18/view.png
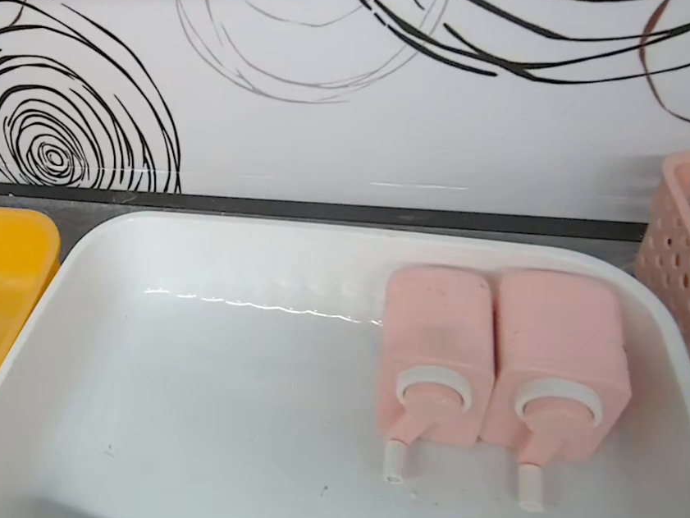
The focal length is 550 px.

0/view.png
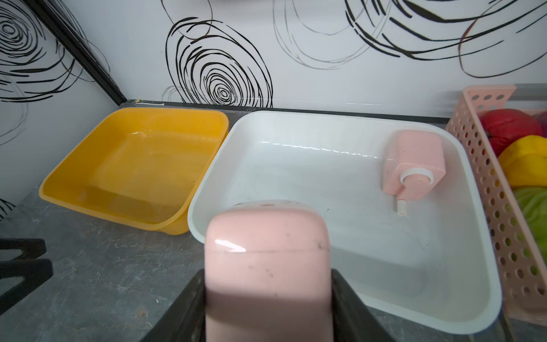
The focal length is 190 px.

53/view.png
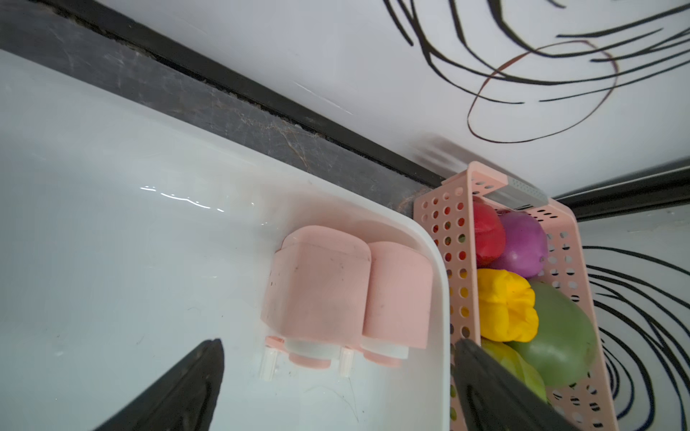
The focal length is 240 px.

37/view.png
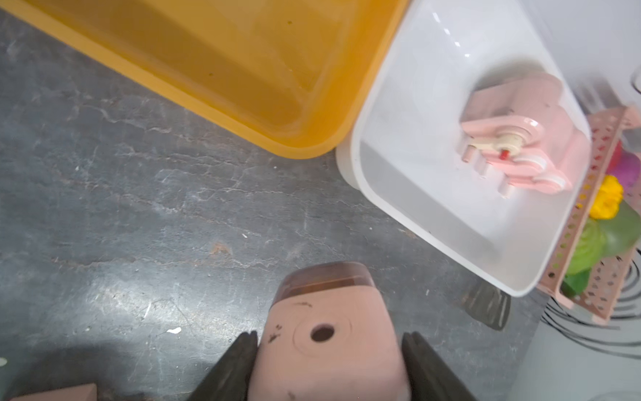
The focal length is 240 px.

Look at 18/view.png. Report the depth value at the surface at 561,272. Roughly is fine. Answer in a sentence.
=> I'd say 37 cm.
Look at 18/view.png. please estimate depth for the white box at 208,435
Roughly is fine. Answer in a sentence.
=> It's roughly 35 cm from the lens.
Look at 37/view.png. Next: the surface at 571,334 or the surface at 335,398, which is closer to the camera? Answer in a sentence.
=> The closer one is the surface at 335,398.
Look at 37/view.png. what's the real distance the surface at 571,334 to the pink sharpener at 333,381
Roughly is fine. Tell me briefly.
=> Around 70 cm, point to point.
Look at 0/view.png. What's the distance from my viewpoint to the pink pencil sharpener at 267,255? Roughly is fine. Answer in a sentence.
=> It's 7 cm away.
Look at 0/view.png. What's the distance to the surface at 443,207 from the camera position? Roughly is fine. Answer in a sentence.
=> The camera is 26 cm from the surface at 443,207.
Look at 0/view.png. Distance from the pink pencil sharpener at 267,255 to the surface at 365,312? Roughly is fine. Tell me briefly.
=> approx 4 cm
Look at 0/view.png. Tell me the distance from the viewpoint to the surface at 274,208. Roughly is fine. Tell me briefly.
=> Looks like 8 cm.
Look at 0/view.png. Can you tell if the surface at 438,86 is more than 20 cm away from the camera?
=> yep
